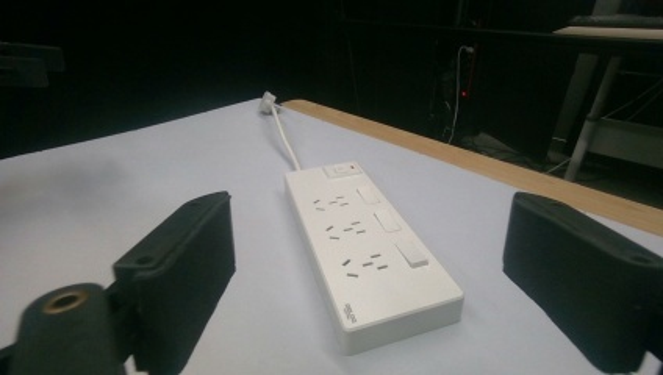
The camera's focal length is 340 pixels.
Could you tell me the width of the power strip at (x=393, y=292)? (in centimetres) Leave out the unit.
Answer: 8.6
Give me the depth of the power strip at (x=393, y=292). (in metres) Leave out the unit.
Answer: 0.226
